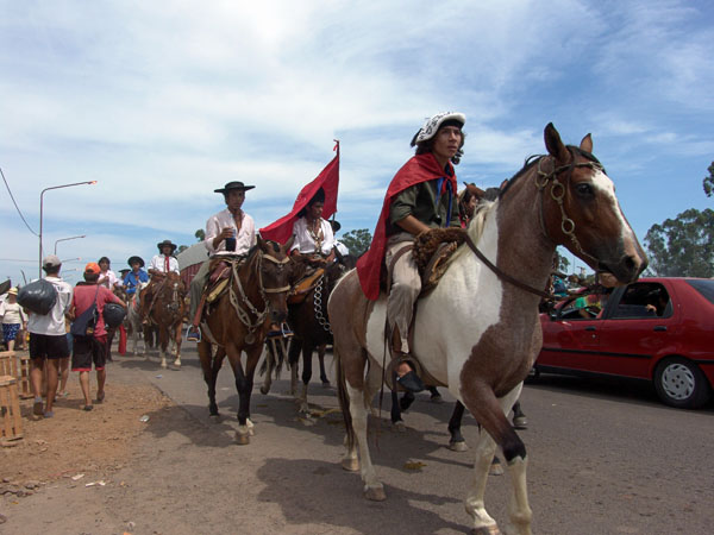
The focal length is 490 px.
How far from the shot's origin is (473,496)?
3.38m

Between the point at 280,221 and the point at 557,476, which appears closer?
the point at 557,476

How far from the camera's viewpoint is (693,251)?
4862 centimetres

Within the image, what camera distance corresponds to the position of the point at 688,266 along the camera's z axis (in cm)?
4928

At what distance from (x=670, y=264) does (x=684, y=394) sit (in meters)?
54.6

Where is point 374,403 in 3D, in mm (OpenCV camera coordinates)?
(261, 2061, 7453)

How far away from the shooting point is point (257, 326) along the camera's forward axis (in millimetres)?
6102

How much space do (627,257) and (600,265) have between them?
0.17 meters

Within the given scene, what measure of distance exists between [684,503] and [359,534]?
257 cm

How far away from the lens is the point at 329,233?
7.93 meters

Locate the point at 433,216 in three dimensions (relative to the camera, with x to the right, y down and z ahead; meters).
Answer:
(0.64, -0.42, 4.12)

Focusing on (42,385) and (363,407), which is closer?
(363,407)

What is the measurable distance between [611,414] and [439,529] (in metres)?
4.33

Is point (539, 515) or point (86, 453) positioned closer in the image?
point (539, 515)

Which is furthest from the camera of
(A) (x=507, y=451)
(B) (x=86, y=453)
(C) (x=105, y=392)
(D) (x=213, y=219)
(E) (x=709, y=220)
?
(E) (x=709, y=220)

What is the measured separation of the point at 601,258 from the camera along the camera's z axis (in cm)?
270

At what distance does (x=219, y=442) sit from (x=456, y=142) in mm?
4235

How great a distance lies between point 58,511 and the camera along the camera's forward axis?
382cm

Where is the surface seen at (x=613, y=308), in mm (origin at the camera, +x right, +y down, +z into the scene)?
(4205, 673, 8078)

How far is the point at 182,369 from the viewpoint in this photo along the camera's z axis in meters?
11.8

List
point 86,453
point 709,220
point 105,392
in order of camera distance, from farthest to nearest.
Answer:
1. point 709,220
2. point 105,392
3. point 86,453

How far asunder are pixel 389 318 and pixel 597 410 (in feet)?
16.1

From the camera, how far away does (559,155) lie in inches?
113
